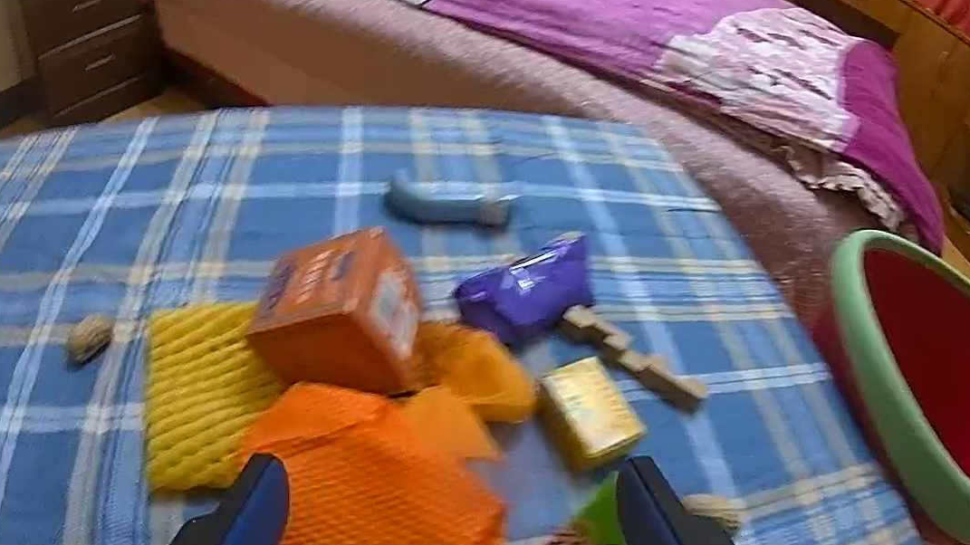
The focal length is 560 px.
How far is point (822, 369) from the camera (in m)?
0.268
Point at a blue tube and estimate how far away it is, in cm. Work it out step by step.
Position in the image: (448, 203)
Edges: (384, 197), (512, 208)
Size in pixels = sqrt((512 - 384)^2 + (208 - 197)^2) = 128 px
Actual size ≈ 7.0 cm
Distance from the camera = focal length * actual size / size in pixels = 560 * 7.0 / 128 = 30.6 cm
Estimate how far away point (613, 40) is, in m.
0.737
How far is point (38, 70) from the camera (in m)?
1.085
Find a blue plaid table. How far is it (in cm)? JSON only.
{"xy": [13, 281], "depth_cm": 22.7}
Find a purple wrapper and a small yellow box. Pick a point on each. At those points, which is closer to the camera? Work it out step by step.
Purple wrapper: at (529, 288), depth ≈ 24.2 cm
Small yellow box: at (592, 410), depth ≈ 21.0 cm
Depths: 21.0 < 24.2
Closer to the camera: small yellow box
